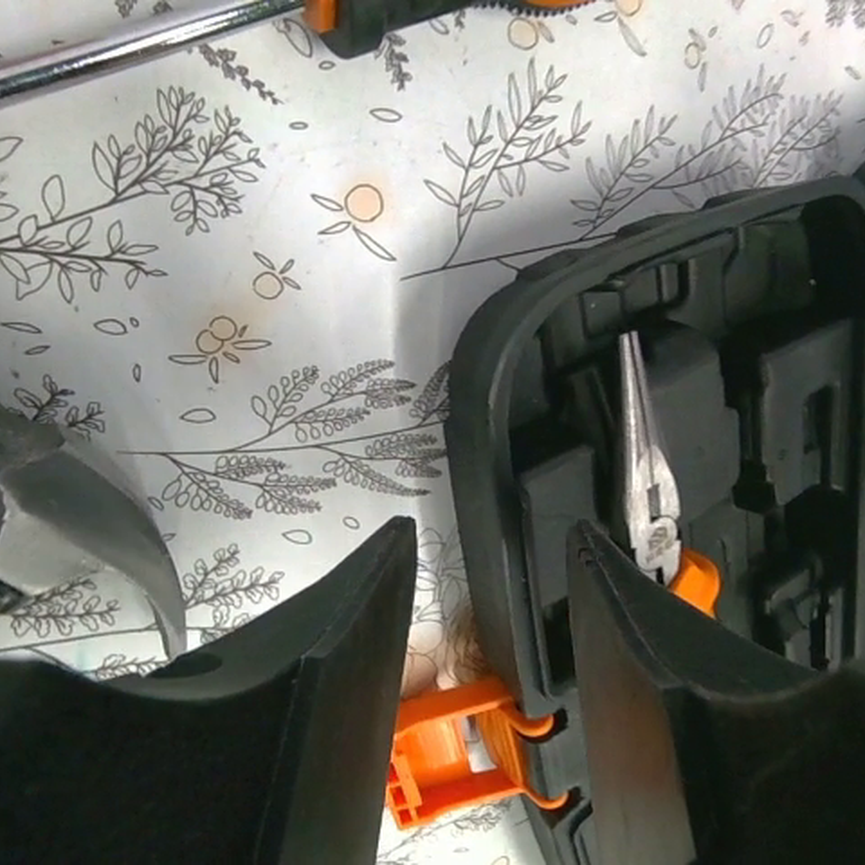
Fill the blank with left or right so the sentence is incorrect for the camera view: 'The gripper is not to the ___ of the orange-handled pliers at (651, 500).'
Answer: left
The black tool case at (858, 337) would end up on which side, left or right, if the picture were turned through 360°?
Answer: right
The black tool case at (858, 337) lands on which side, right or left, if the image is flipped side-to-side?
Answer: left
